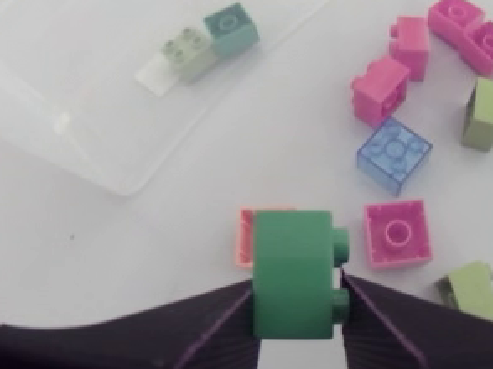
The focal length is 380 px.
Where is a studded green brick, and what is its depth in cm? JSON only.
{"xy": [290, 254], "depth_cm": 9.6}
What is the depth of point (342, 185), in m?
0.221
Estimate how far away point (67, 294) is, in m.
0.216
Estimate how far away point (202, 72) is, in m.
0.266
